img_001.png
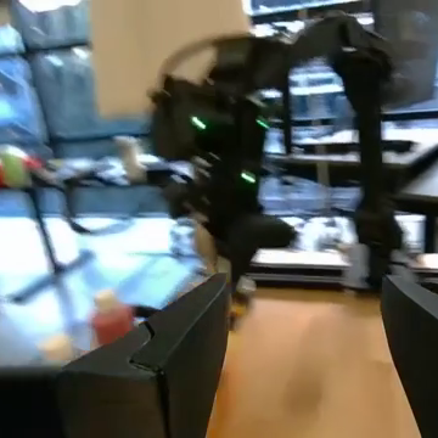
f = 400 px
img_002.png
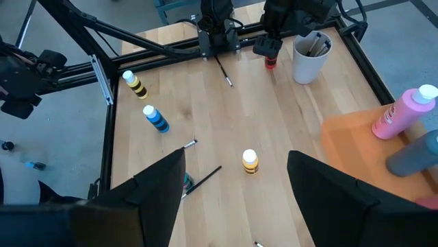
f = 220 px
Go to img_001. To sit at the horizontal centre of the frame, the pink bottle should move right.
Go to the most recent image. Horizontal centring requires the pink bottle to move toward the left.
